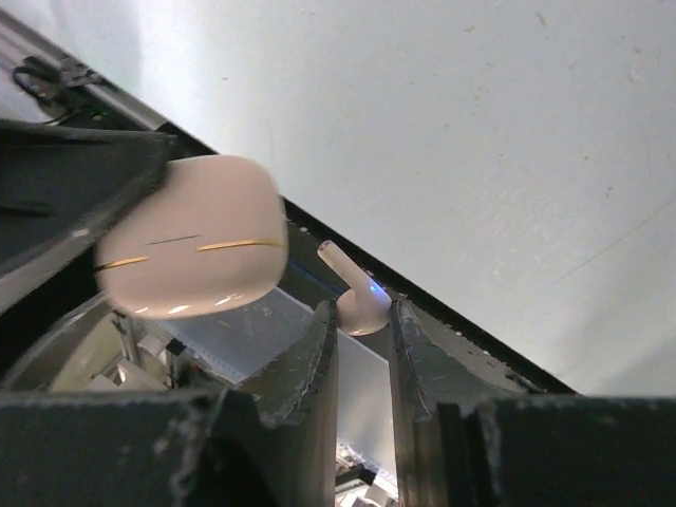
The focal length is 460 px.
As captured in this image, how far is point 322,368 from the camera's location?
0.292 ft

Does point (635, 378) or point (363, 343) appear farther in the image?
point (363, 343)

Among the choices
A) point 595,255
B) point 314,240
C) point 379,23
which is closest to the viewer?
point 379,23

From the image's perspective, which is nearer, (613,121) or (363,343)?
(613,121)

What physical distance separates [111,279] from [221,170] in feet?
0.136

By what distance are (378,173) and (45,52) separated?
36.7 centimetres

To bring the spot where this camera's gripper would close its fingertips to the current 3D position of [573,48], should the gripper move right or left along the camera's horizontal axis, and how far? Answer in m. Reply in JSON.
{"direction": "right", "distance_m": 0.112}

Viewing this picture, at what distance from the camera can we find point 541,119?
259 millimetres

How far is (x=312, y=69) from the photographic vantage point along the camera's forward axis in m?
0.319

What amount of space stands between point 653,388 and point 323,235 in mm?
314

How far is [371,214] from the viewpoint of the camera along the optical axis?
387 mm

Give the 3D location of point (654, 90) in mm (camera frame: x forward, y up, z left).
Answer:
(219, 83, -161)

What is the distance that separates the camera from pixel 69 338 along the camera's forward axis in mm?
159

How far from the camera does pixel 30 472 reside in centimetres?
3.3

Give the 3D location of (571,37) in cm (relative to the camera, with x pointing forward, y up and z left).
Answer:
(22.4, 11.1, -12.0)

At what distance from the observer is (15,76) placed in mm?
479

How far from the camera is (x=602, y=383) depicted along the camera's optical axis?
0.381 metres

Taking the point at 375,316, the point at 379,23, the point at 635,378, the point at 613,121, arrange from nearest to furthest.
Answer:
the point at 375,316 < the point at 613,121 < the point at 379,23 < the point at 635,378

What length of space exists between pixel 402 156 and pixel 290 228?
0.532 feet

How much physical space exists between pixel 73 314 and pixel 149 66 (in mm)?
318

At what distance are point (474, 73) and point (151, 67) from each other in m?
0.284

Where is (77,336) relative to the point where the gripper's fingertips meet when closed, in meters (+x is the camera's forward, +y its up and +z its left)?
(0.012, -0.011, 0.099)

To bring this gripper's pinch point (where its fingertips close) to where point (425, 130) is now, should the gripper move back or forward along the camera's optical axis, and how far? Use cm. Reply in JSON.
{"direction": "forward", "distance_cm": 15.6}

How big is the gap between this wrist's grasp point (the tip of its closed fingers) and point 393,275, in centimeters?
28.5

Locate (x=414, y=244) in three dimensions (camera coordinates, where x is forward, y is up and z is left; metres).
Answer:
(0.384, 0.008, -0.066)

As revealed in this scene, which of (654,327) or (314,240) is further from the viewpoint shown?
(314,240)

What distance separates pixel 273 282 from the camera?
134 mm
